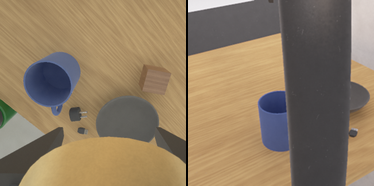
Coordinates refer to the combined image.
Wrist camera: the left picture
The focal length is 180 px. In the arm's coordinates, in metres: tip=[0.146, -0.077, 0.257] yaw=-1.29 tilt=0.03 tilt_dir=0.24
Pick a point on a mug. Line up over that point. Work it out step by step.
Mug: pixel (52, 80)
Going straight down, the gripper lands at: (108, 61)
Gap right in the image ≈ -0.131 m
Gap up in the image ≈ -0.042 m
Image right, in the arm's axes = (cos(yaw), sin(yaw)) = (cos(-1.29), sin(-1.29)) = (0.277, -0.961)
Image up, in the arm's axes = (-sin(yaw), cos(yaw)) = (0.961, 0.277)
Move = gap right × image right + gap up × image up = -0.131 × (0.277, -0.961) + (-0.042) × (0.961, 0.277) = (-0.077, 0.114) m
New position = tip + move = (0.146, -0.077) + (-0.077, 0.114) = (0.069, 0.037) m
Distance to move = √((-0.077)² + 0.114²) = 0.138 m
Lined up already (within 0.02 m)? 0.138 ≥ 0.02, so no
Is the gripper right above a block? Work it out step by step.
Block: pixel (154, 79)
Going straight down, the gripper lands at: (108, 61)
Gap right in the image ≈ 0.094 m
Gap up in the image ≈ -0.029 m
Image right, in the arm's axes = (cos(yaw), sin(yaw)) = (cos(-1.29), sin(-1.29)) = (0.277, -0.961)
Image up, in the arm's axes = (-sin(yaw), cos(yaw)) = (0.961, 0.277)
Move = gap right × image right + gap up × image up = 0.094 × (0.277, -0.961) + (-0.029) × (0.961, 0.277) = (-0.002, -0.098) m
New position = tip + move = (0.146, -0.077) + (-0.002, -0.098) = (0.144, -0.175) m
Distance to move = √((-0.002)² + (-0.098)²) = 0.098 m
Lined up (within 0.02 m)? 0.098 ≥ 0.02, so no
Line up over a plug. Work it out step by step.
Plug: pixel (76, 114)
Going straight down, the gripper lands at: (108, 61)
Gap right in the image ≈ -0.075 m
Gap up in the image ≈ -0.118 m
Image right, in the arm's axes = (cos(yaw), sin(yaw)) = (cos(-1.29), sin(-1.29)) = (0.277, -0.961)
Image up, in the arm's axes = (-sin(yaw), cos(yaw)) = (0.961, 0.277)
Move = gap right × image right + gap up × image up = -0.075 × (0.277, -0.961) + (-0.118) × (0.961, 0.277) = (-0.134, 0.039) m
New position = tip + move = (0.146, -0.077) + (-0.134, 0.039) = (0.012, -0.038) m
Distance to move = √((-0.134)² + 0.039²) = 0.140 m
Lined up already (within 0.02 m)? 0.140 ≥ 0.02, so no
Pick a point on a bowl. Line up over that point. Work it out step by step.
Bowl: pixel (127, 119)
Going straight down, the gripper lands at: (108, 61)
Gap right in the image ≈ 0.049 m
Gap up in the image ≈ -0.145 m
Image right, in the arm's axes = (cos(yaw), sin(yaw)) = (cos(-1.29), sin(-1.29)) = (0.277, -0.961)
Image up, in the arm's axes = (-sin(yaw), cos(yaw)) = (0.961, 0.277)
Move = gap right × image right + gap up × image up = 0.049 × (0.277, -0.961) + (-0.145) × (0.961, 0.277) = (-0.126, -0.087) m
New position = tip + move = (0.146, -0.077) + (-0.126, -0.087) = (0.020, -0.164) m
Distance to move = √((-0.126)² + (-0.087)²) = 0.153 m
Lined up already (within 0.02 m)? 0.153 ≥ 0.02, so no
